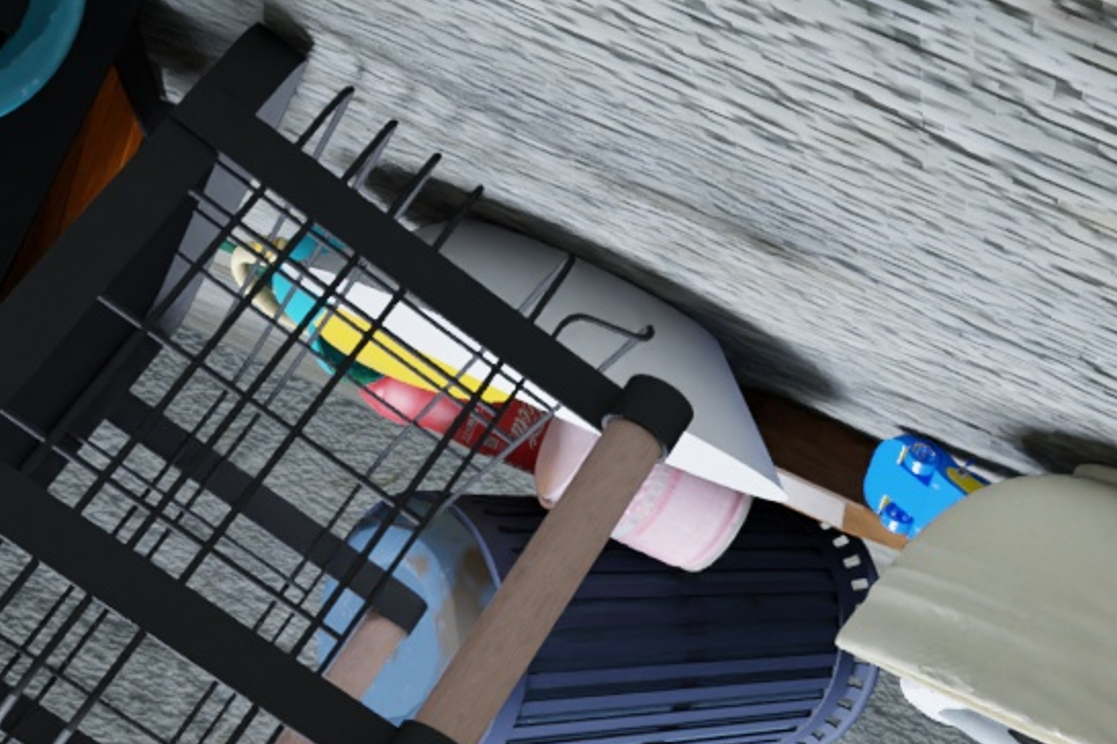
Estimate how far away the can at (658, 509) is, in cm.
80.4
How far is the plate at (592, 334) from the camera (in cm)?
60.1
